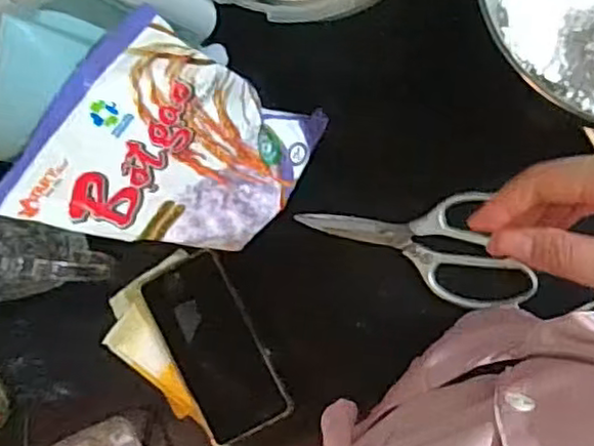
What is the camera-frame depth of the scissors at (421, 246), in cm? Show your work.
Opposite edges: (294, 217), (539, 286)
Actual span parallel to the image plane ≈ 21.2 cm
Apparent span = sqrt((539 - 294)^2 + (286 - 217)^2) = 255 px
Focal length ≈ 670 px
Distance from the camera = focal length * actual span / apparent span = 670 * 21.2 / 255 = 55.7 cm
